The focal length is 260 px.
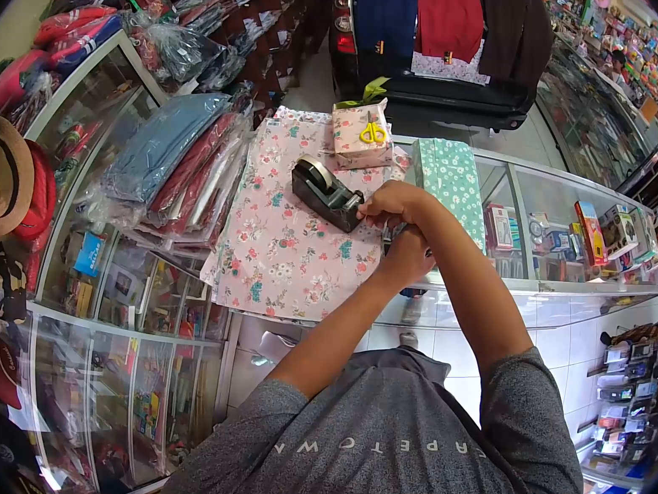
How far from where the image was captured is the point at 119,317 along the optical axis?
0.676 m

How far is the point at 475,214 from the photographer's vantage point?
43.5cm

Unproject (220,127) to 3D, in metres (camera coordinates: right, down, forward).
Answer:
(-0.241, -0.263, 0.493)

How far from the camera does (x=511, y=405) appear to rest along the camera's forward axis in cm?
19.3

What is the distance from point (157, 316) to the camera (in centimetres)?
95.8

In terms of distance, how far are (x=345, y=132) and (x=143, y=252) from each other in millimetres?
854

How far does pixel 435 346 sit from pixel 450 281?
1.220 meters

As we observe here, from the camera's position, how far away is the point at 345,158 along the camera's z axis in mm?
532

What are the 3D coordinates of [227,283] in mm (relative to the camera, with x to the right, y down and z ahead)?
(-207, 75, 497)

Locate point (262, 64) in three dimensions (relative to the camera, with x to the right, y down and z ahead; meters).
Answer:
(-0.481, -1.316, 1.489)

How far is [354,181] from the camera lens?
0.554m

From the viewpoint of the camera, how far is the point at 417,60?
3.661 ft

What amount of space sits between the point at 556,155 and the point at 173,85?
3223 millimetres

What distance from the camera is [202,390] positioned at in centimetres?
118.4

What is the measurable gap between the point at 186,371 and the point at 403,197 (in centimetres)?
155.4

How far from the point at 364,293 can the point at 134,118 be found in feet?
3.326

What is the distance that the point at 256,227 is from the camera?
0.525 meters

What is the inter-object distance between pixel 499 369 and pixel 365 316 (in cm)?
23.5
